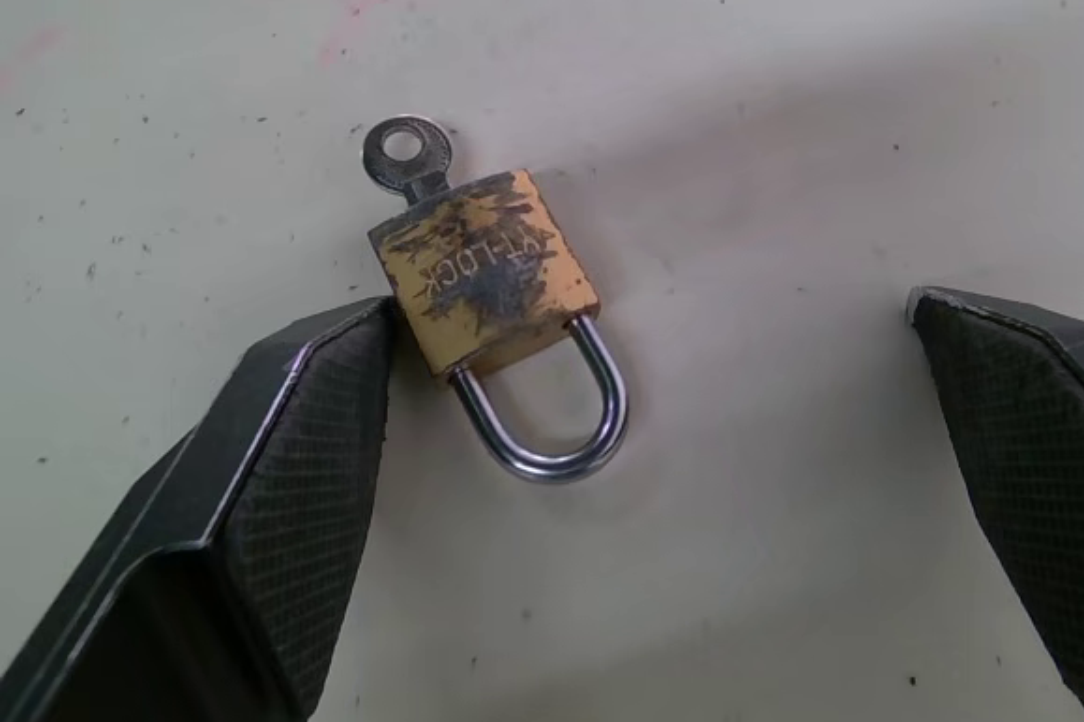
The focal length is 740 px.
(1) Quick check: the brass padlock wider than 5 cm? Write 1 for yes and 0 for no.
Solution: 0
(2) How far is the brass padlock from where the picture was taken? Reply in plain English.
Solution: The brass padlock has a depth from the camera of 9.4 cm.
